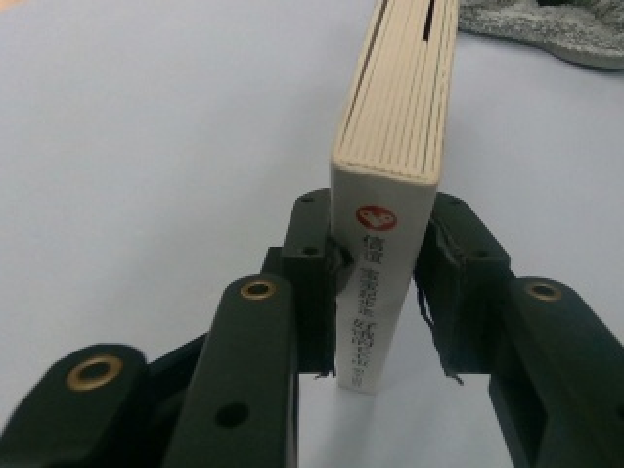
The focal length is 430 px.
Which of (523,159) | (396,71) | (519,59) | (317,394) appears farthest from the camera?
(519,59)

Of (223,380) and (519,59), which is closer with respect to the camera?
(223,380)

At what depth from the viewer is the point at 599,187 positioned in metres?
0.214

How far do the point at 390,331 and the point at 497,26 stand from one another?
0.264 m

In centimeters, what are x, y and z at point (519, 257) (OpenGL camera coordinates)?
(9.9, -1.1, -19.4)

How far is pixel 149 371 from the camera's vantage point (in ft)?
0.222

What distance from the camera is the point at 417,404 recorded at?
162mm

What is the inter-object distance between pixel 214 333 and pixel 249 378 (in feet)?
0.039

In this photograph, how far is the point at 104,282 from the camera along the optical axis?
0.643 feet

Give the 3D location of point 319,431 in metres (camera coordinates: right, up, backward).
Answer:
(0.003, -0.074, -0.159)

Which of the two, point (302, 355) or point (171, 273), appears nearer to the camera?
point (302, 355)

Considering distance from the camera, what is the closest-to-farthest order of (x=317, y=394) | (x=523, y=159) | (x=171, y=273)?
(x=317, y=394), (x=171, y=273), (x=523, y=159)

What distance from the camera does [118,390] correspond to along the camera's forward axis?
0.196ft

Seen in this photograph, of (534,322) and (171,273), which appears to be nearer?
(534,322)

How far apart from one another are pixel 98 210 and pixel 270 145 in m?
0.092

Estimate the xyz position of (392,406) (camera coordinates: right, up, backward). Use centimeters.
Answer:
(3.1, -6.7, -16.2)

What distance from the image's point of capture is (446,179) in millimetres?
221

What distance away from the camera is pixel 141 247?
0.673 ft

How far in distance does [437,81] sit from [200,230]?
153mm

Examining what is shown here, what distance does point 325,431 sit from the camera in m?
0.159

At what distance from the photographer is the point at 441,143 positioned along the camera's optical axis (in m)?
0.071

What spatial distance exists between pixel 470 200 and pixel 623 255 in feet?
0.253

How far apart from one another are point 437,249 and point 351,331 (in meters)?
0.041
